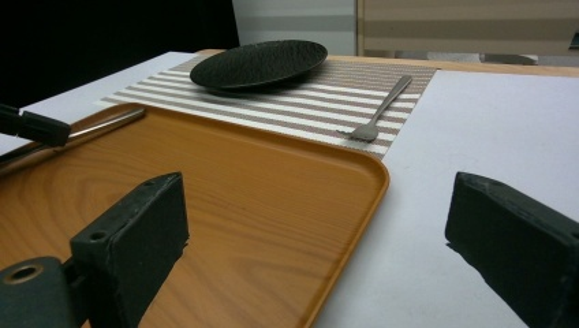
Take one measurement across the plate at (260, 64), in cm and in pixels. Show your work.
Real span ~ 20.4 cm
Edge pixels: (190, 76), (327, 53)
Apparent span = sqrt((327 - 190)**2 + (76 - 53)**2) = 139 px
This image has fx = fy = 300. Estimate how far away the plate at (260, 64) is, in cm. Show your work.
Distance = focal length * real span / apparent span = 300 * 20.4 / 139 = 44.0 cm
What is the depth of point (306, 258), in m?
0.17
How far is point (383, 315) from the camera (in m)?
0.15
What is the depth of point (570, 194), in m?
0.19
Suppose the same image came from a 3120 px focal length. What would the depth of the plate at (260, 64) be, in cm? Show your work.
Distance = focal length * real span / apparent span = 3120 * 20.4 / 139 = 457.9 cm
